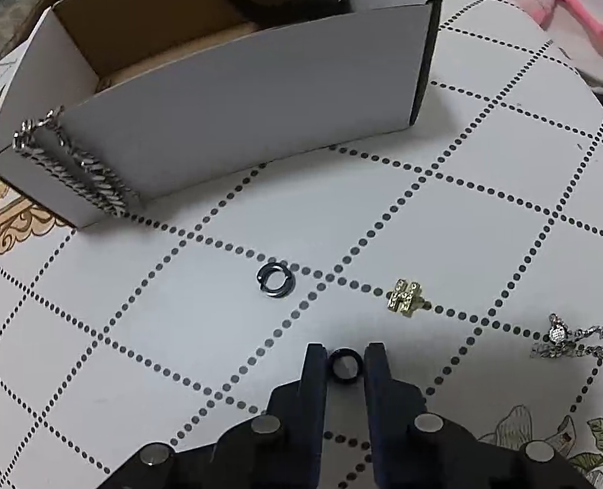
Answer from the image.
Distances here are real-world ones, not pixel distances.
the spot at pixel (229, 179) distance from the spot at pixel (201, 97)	5.1 centimetres
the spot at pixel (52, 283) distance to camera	15.6 centimetres
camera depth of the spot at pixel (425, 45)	11.1 centimetres
